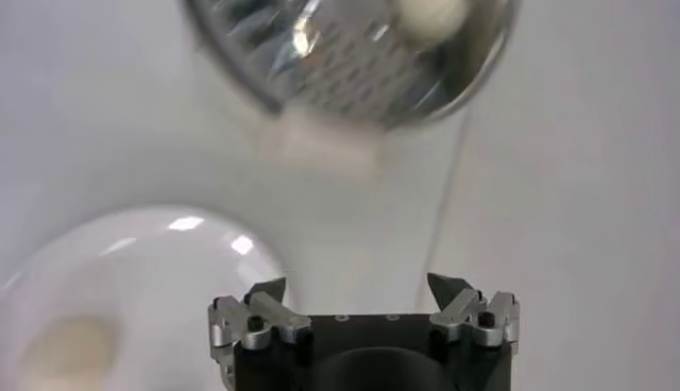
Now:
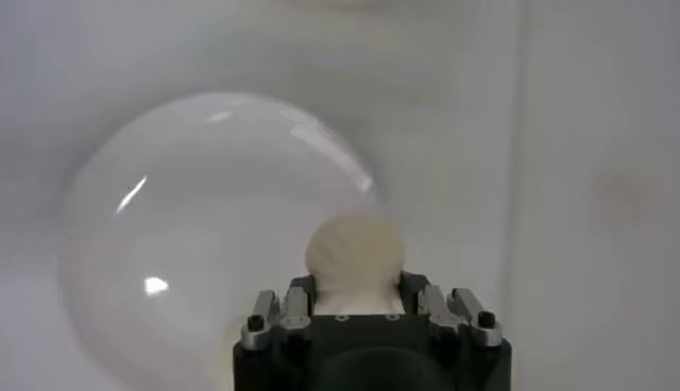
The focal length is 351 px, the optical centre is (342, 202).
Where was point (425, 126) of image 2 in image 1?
[352, 240]
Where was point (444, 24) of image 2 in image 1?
[386, 156]
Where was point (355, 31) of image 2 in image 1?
[305, 153]
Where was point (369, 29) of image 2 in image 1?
[318, 153]
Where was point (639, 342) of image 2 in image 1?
out of view
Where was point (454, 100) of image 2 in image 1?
[382, 220]
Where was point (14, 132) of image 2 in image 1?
out of view
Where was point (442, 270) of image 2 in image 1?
hidden
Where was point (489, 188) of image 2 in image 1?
[398, 296]
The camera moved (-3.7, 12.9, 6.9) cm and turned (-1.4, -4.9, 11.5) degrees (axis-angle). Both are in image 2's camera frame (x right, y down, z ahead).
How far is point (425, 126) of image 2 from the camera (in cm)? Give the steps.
In image 1: (352, 240)
Lens distortion: small
With the camera's turn undone = (352, 240) rotated by (1.4, 4.9, -11.5) degrees = (389, 226)
Parallax in y = 226 - 126 = 100 px
Pixels from centre = 226 - 202 = 24 px
Depth = (focal length * move down - pixels from centre * move ahead) / parallax = (351 * 12.9 - 24 * 6.9) / 100 = (4527.9 - 165.6) / 100 = 4362.3 / 100 = 43.6 cm
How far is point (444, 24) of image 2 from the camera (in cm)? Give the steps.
In image 1: (386, 156)
Lens distortion: small
With the camera's turn undone = (386, 156) rotated by (1.4, 4.9, -11.5) degrees = (406, 136)
Parallax in y = 136 - 24 = 112 px
Pixels from centre = 136 - 202 = -66 px
Depth = (focal length * move down - pixels from centre * move ahead) / parallax = (351 * 12.9 - (-66) * 6.9) / 112 = (4527.9 - (-455.4)) / 112 = 4983.3 / 112 = 44.5 cm
